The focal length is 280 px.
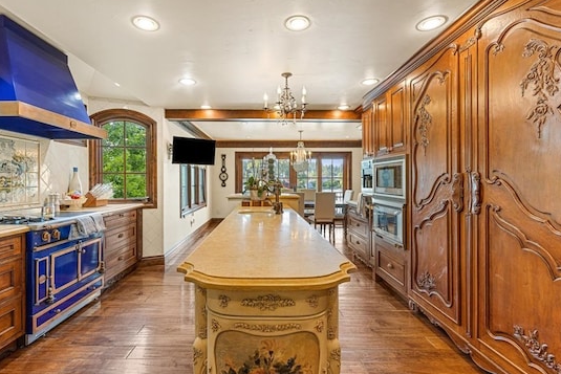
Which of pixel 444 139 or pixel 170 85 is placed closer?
pixel 444 139

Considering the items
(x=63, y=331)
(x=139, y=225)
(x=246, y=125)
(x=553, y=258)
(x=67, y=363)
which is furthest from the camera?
(x=246, y=125)

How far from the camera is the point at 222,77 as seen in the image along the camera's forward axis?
9.83ft

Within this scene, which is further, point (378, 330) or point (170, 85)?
point (170, 85)

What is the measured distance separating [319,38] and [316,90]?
52.8 inches

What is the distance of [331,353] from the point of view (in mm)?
1159

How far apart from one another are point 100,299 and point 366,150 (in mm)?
3773

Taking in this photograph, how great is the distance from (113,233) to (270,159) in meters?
2.15

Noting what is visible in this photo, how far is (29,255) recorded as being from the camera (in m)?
2.09

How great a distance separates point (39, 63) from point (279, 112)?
2242 millimetres

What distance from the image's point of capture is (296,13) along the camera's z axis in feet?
6.07

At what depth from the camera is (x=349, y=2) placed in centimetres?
176

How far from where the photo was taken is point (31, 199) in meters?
2.83

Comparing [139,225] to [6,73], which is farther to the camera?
[139,225]

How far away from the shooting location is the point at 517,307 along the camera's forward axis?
1.72 metres

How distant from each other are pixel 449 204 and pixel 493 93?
84 cm

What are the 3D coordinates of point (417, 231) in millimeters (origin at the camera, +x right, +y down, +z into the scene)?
(1259, 403, 2728)

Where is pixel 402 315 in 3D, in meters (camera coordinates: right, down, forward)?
(1.16, 1.24, 2.85)

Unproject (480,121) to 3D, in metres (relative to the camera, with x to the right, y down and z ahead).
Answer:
(1.30, -0.44, 1.93)

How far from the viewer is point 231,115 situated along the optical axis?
440cm

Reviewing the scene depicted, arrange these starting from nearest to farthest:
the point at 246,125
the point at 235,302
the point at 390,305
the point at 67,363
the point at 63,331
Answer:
1. the point at 235,302
2. the point at 67,363
3. the point at 63,331
4. the point at 390,305
5. the point at 246,125

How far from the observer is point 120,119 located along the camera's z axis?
13.5 feet

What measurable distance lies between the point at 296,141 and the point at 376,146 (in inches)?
206
